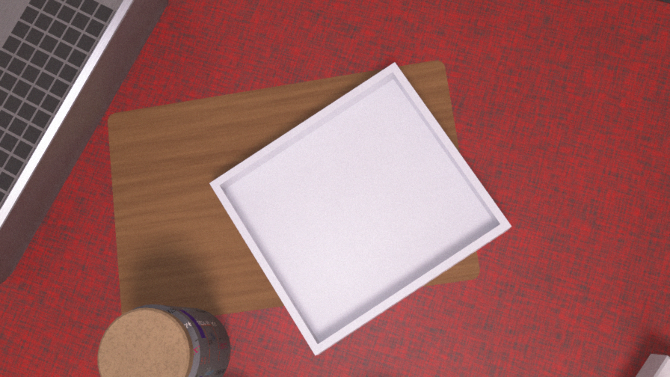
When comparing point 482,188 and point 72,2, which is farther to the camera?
point 72,2

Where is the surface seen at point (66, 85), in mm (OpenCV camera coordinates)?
(-288, -110, 788)

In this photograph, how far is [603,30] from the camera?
749mm

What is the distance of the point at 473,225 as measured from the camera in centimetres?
72.3

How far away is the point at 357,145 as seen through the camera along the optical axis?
75.0cm

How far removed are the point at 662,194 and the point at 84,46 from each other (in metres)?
0.62

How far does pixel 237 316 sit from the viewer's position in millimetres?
735

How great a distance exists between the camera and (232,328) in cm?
73.3

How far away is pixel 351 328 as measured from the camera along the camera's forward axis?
69.6cm

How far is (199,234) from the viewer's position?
0.75 meters

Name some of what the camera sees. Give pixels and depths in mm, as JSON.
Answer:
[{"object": "tray", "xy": [358, 208], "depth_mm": 738}]

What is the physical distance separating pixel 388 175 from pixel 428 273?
0.359 ft

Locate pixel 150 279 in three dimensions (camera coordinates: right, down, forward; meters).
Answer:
(-0.189, 0.093, 0.751)

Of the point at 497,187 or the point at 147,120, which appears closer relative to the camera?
the point at 497,187

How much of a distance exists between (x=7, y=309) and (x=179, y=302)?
0.600 feet

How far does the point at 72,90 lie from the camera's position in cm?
57.3

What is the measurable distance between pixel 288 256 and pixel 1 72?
37.7cm
